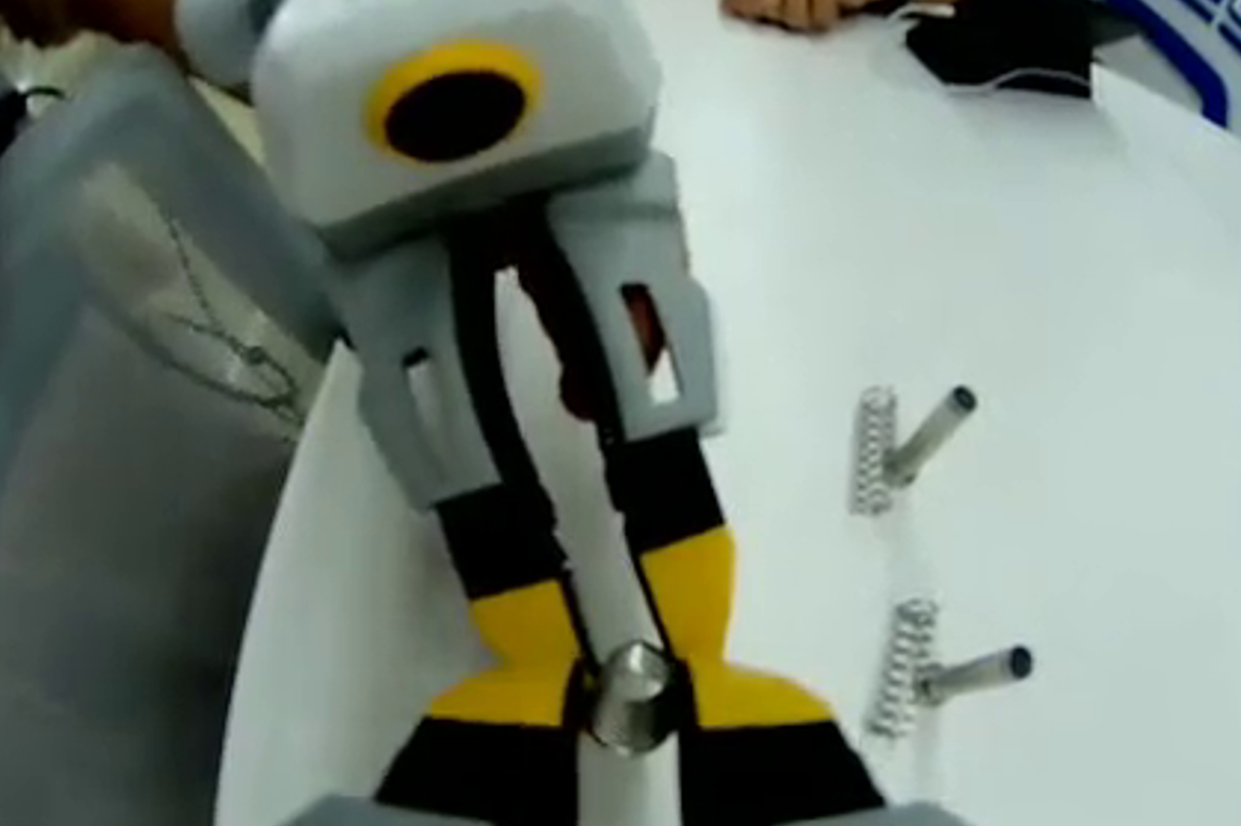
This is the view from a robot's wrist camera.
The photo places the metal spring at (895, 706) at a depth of 18.5 cm.
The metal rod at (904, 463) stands 5.7 cm high.
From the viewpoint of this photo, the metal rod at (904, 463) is 22.8 cm away.
